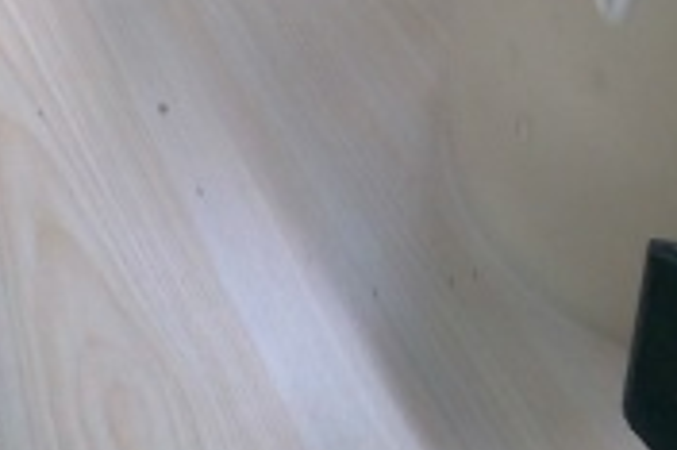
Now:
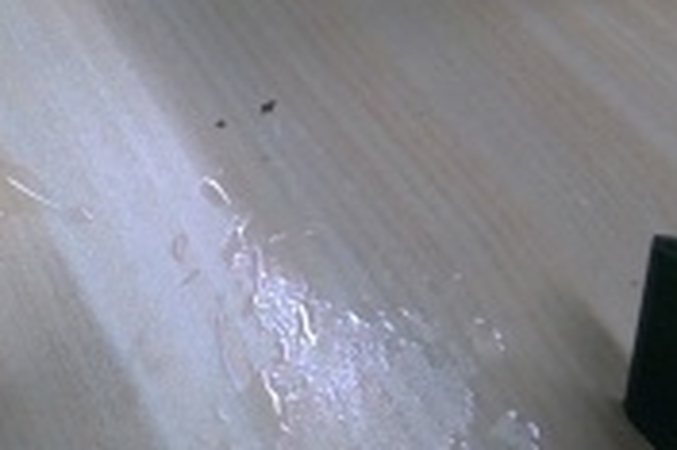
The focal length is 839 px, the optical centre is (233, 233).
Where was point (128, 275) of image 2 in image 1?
out of view
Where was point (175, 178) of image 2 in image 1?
out of view
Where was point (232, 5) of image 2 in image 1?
[487, 396]
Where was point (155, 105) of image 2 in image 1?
out of view
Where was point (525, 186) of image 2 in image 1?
out of view
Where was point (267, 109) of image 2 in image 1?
out of view
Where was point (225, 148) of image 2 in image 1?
out of view
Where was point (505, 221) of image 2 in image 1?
out of view
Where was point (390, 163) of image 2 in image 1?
out of view
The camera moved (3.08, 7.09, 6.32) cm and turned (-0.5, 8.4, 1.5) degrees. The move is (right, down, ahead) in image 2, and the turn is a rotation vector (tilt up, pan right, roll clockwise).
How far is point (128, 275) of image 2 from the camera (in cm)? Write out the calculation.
Match in image 1: out of view, so can't triangulate
Estimated depth ≈ 11.2 cm
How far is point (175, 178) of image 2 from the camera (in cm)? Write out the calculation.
Match in image 1: out of view, so can't triangulate
Estimated depth ≈ 11.9 cm
